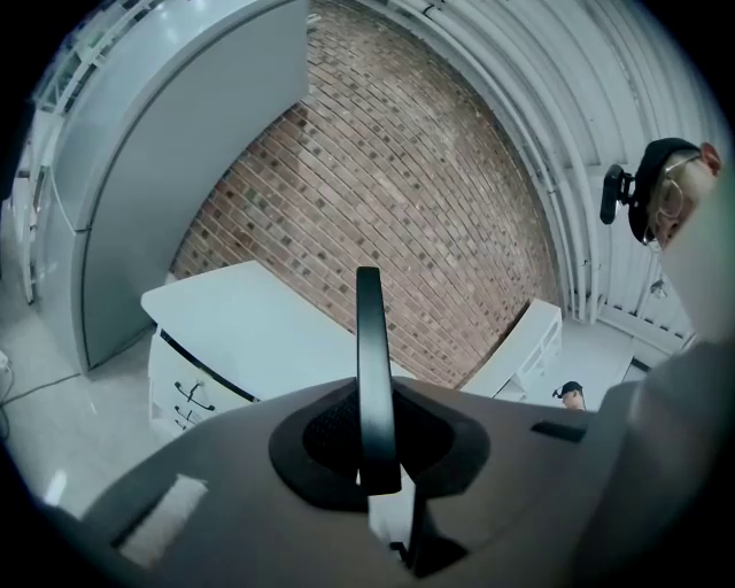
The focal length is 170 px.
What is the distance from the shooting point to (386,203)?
814mm

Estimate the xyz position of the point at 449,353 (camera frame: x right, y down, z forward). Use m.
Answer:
(0.603, 0.460, 1.221)

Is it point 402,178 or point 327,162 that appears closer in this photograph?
point 327,162

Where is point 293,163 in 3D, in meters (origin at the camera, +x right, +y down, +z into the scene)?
(-0.357, -0.602, 0.658)

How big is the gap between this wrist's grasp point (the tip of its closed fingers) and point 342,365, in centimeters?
55.4

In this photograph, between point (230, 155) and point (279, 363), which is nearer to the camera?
point (279, 363)

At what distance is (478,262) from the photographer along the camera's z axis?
1.046m

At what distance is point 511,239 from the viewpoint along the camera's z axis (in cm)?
107.3

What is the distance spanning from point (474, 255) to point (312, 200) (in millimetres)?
1011

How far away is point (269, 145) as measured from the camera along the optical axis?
60.0cm

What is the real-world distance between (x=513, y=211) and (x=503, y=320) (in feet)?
2.961

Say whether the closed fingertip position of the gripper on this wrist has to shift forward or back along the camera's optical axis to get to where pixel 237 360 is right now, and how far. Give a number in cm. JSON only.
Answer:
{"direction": "forward", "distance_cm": 18.9}

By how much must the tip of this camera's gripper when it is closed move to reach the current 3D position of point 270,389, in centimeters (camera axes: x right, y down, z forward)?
(-21.7, 15.0, 19.8)

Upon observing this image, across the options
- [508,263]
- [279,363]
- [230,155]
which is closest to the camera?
[279,363]

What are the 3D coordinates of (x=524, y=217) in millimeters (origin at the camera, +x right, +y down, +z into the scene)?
(1226, -603, 1054)

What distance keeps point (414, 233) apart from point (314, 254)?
52.9 cm

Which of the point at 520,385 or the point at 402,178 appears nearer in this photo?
the point at 402,178

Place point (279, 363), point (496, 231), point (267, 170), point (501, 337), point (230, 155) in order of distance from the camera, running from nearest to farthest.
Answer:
point (279, 363) → point (230, 155) → point (267, 170) → point (496, 231) → point (501, 337)

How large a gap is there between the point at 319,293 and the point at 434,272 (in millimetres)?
661

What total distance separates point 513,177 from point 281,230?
160.7cm

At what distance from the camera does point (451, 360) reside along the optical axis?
125.1cm

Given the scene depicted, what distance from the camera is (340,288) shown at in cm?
88.6

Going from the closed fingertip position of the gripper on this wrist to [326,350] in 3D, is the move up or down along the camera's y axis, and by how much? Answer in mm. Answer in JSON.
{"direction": "down", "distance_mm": 161}

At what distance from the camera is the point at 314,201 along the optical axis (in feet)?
2.412

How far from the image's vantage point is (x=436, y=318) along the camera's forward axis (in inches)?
42.91

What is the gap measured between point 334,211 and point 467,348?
4.464ft

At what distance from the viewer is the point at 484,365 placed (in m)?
1.279
